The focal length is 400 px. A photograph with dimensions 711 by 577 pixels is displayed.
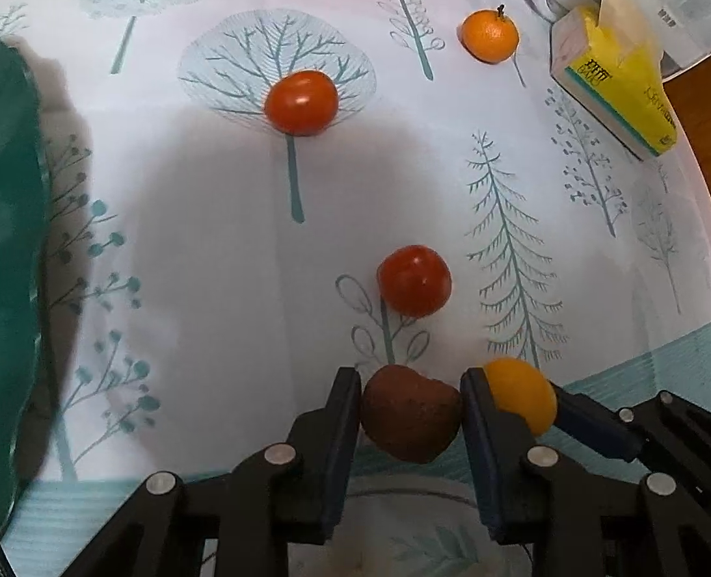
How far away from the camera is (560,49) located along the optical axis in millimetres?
269

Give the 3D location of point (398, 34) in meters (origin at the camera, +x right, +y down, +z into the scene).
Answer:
(0.022, -0.155, 0.208)

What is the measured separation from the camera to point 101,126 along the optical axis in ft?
0.43

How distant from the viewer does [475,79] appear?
0.22 m

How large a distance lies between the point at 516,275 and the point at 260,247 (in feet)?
0.42

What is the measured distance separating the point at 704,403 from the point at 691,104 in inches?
67.32

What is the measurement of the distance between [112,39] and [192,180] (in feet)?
0.31

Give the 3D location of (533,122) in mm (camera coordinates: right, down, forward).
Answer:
(120, -115, 237)

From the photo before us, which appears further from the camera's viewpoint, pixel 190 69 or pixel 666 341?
pixel 666 341

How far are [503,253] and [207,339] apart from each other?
0.475ft

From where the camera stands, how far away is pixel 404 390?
114 mm

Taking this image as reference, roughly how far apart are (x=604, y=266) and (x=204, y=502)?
0.26 m

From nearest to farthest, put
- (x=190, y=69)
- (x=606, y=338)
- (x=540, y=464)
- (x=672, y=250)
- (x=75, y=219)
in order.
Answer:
(x=540, y=464), (x=75, y=219), (x=190, y=69), (x=606, y=338), (x=672, y=250)

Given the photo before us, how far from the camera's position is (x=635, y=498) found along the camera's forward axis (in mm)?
57

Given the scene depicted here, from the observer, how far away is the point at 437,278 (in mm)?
145

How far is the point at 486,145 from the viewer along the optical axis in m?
0.21

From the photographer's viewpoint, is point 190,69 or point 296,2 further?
point 296,2

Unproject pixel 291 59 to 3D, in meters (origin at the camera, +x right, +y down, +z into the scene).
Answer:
(-0.034, -0.112, 0.173)

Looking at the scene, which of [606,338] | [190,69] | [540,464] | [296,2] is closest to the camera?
[540,464]

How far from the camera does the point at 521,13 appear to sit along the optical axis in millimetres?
289

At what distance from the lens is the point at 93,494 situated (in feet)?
0.33

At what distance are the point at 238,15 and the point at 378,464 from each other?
222 mm

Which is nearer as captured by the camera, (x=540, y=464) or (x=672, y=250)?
(x=540, y=464)
